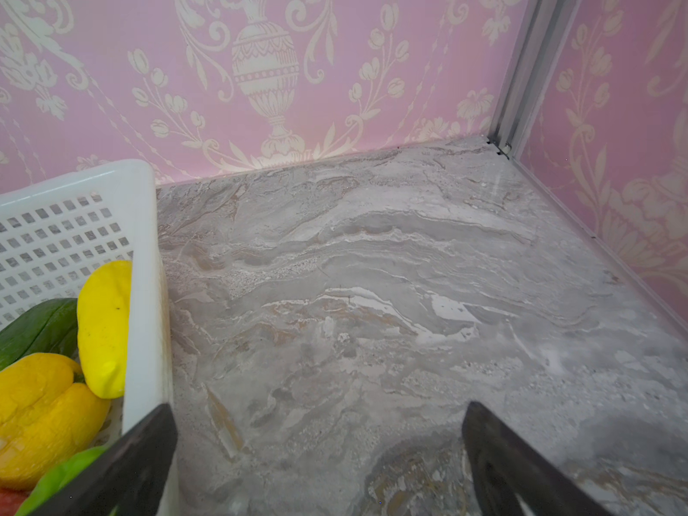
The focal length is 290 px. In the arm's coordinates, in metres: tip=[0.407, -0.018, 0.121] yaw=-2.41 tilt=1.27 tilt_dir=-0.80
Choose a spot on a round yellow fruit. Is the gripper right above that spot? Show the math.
Round yellow fruit: pixel (104, 293)
Spot straight below the gripper: (337, 488)
Error right in the image ≈ -0.156 m
Error up in the image ≈ 0.101 m
Image right, in the arm's axes = (cos(yaw), sin(yaw)) = (cos(-2.41), sin(-2.41)) = (-0.744, -0.668)
Image up, in the arm's axes = (-sin(yaw), cos(yaw)) = (0.668, -0.744)
Move = error right × image right + error up × image up = -0.156 × (-0.744, -0.668) + 0.101 × (0.668, -0.744) = (0.184, 0.029) m
Target = tip + move = (0.407, -0.018) + (0.184, 0.029) = (0.591, 0.011) m
Distance to move = √(0.184² + 0.029²) = 0.186 m
Lined up (within 0.02 m)? 0.186 ≥ 0.02, so no
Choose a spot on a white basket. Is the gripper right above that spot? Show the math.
White basket: pixel (4, 253)
Spot straight below the gripper: (337, 488)
Error right in the image ≈ -0.257 m
Error up in the image ≈ 0.141 m
Image right, in the arm's axes = (cos(yaw), sin(yaw)) = (cos(-2.41), sin(-2.41)) = (-0.744, -0.668)
Image up, in the arm's axes = (-sin(yaw), cos(yaw)) = (0.668, -0.744)
Move = error right × image right + error up × image up = -0.257 × (-0.744, -0.668) + 0.141 × (0.668, -0.744) = (0.285, 0.067) m
Target = tip + move = (0.407, -0.018) + (0.285, 0.067) = (0.692, 0.049) m
Distance to move = √(0.285² + 0.067²) = 0.293 m
Lined up (within 0.02 m)? 0.293 ≥ 0.02, so no
